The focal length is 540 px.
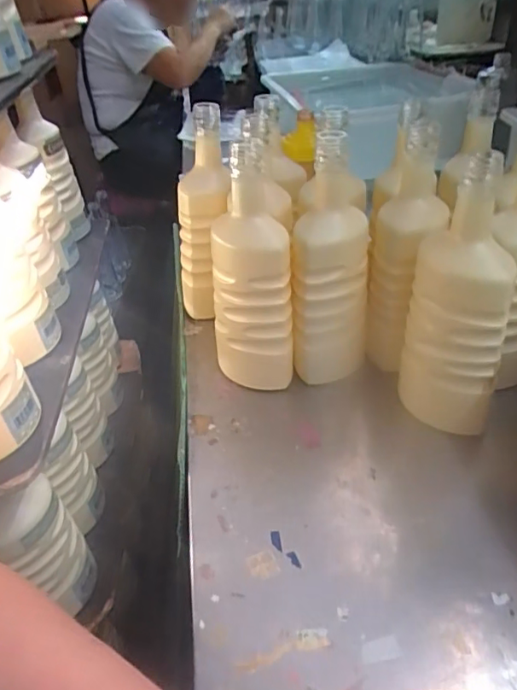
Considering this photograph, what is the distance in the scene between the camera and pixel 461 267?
0.447 metres

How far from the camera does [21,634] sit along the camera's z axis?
0.284 meters

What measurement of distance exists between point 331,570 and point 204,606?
101 millimetres

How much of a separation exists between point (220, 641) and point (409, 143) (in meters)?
0.450

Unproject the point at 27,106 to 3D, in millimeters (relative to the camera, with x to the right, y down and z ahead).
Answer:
(-301, -311, 699)

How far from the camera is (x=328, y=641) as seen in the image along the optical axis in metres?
0.373

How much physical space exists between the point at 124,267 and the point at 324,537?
1.006 m

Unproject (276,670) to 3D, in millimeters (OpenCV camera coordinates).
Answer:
(12, 218, 360)

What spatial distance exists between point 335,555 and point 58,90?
5.346ft

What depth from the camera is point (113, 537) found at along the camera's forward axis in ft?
2.490

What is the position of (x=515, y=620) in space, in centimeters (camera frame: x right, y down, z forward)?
(18.2, 19.5, 38.0)

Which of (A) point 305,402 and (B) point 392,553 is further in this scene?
(A) point 305,402

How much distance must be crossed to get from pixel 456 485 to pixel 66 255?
1.937ft

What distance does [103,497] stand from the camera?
79.3 centimetres

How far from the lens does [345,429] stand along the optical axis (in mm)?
535

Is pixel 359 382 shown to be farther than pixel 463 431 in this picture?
Yes

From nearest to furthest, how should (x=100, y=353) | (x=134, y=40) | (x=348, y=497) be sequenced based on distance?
(x=348, y=497)
(x=100, y=353)
(x=134, y=40)

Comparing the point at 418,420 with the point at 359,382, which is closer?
the point at 418,420

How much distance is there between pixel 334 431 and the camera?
531 millimetres

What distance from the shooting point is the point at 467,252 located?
17.20 inches

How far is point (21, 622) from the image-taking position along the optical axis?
0.291 metres

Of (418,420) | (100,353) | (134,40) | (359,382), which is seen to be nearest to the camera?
(418,420)

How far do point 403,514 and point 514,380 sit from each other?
0.217 meters
